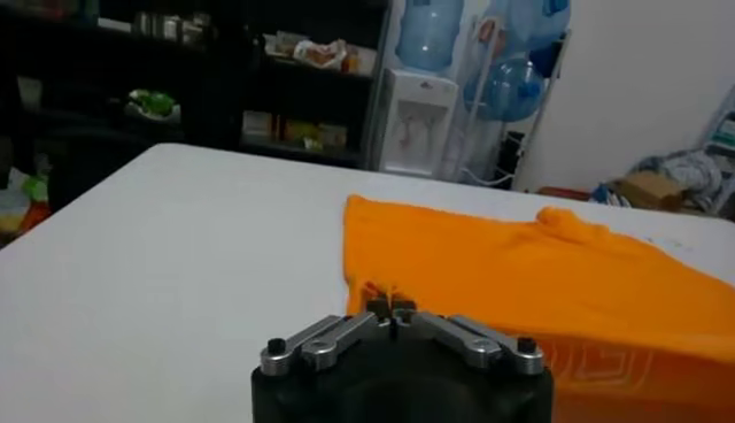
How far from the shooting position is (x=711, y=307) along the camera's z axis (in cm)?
46.9

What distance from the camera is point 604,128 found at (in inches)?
88.60

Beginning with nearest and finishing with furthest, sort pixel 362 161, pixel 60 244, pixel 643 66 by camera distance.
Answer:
1. pixel 60 244
2. pixel 362 161
3. pixel 643 66

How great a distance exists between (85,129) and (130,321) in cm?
89.0

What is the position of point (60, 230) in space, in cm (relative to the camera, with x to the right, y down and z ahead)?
(-31.9, 1.6, 38.3)

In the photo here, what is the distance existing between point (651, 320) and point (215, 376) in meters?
0.451

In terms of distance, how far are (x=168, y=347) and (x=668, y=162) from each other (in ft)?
9.247

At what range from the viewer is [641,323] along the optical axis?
408 millimetres

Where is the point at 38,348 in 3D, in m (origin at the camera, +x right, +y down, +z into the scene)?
(-0.233, 0.094, 0.262)

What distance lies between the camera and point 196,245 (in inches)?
15.89

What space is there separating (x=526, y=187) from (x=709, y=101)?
1.177 m

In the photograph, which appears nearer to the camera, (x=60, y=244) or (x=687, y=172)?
(x=60, y=244)

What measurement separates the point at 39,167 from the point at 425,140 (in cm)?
173.7

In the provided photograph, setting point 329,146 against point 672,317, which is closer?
point 672,317

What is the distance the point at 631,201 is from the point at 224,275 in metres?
2.497

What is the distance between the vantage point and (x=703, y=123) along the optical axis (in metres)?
2.310

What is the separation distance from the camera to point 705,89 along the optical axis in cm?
220.7

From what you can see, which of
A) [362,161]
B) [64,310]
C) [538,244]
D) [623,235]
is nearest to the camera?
[64,310]

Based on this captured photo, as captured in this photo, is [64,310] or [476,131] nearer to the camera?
[64,310]

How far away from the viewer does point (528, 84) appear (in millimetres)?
1598

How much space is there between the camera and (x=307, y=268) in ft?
1.320

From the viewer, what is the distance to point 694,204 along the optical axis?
7.206 ft

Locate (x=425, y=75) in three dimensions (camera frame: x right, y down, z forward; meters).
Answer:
(0.241, -0.618, 1.670)
